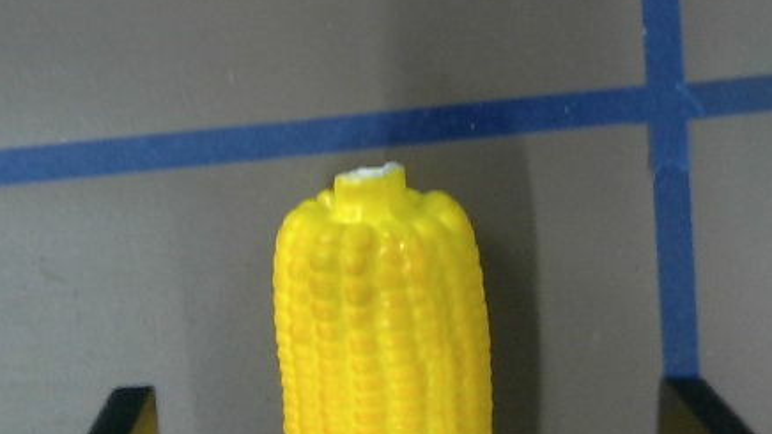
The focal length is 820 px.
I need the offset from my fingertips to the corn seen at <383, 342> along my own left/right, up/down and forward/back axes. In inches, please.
left by 0.1 inches, then up by 0.2 inches, then forward by 0.7 inches
